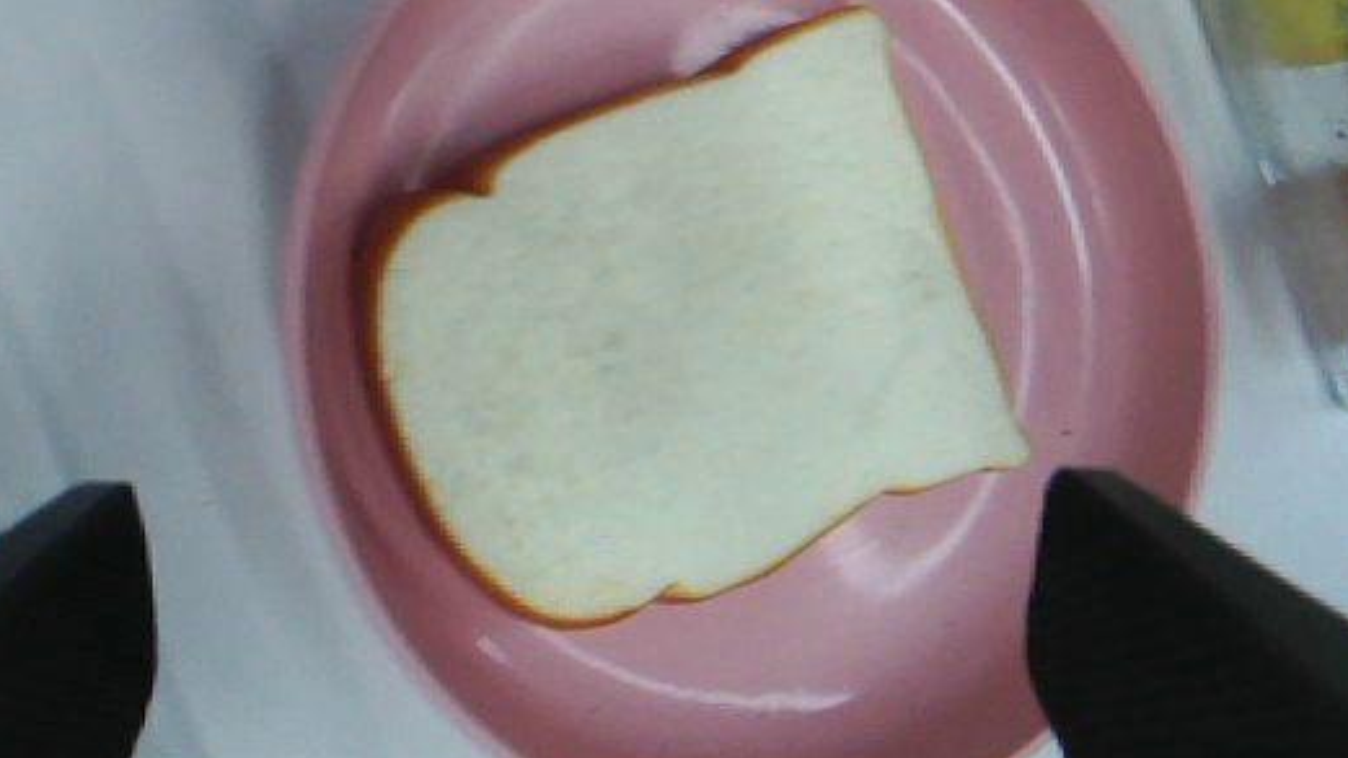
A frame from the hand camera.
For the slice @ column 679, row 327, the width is 12 centimetres.
